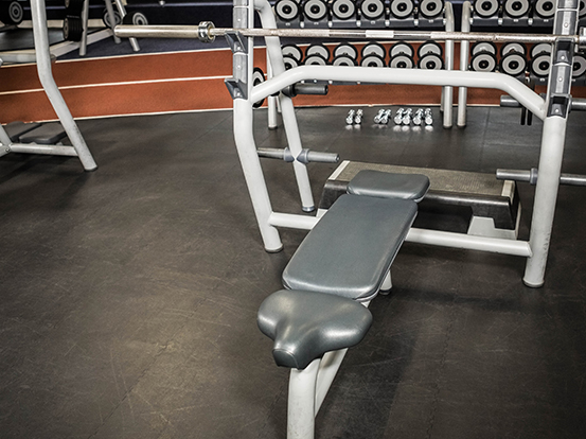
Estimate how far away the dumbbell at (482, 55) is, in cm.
382.4
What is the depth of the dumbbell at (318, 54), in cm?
403.1
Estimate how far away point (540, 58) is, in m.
3.740
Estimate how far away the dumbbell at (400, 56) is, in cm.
398.8
